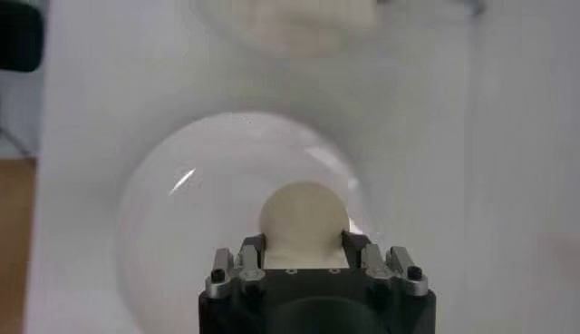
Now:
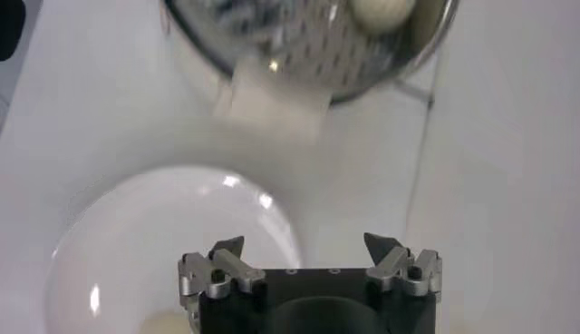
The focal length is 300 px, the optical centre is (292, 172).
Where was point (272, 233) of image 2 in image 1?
[329, 174]
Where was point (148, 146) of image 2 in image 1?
[186, 99]
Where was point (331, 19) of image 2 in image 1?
out of view
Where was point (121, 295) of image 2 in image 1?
[188, 255]
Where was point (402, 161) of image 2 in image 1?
[457, 80]
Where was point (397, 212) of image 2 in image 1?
[459, 138]
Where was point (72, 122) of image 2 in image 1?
[108, 85]
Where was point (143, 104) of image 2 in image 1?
[174, 56]
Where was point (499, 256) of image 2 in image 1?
out of view
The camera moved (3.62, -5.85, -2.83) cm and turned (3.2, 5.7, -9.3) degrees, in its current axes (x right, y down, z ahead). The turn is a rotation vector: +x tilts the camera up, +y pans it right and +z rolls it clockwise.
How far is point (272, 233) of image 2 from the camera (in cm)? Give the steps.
In image 1: (329, 174)
Lens distortion: small
Without the rotation = (329, 174) rotated by (-3.2, -5.7, 9.3) degrees = (297, 194)
Shift in y = 194 - 233 = -39 px
Pixels from centre = 194 - 172 = 22 px
Depth = (focal length × move down - pixels from centre × move ahead) / shift = (300 × (-5.85) - 22 × (-2.83)) / (-39) = (-1755 - (-62.26)) / (-39) = -1692.74 / (-39) = 43.4 cm
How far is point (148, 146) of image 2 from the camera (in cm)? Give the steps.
In image 1: (186, 99)
Lens distortion: small
Without the rotation = (186, 99) rotated by (-3.2, -5.7, 9.3) degrees = (165, 95)
Shift in y = 95 - 146 = -51 px
Pixels from centre = 95 - 172 = -77 px
Depth = (focal length × move down - pixels from centre × move ahead) / shift = (300 × (-5.85) - (-77) × (-2.83)) / (-51) = (-1755 - 217.91) / (-51) = -1972.91 / (-51) = 38.7 cm
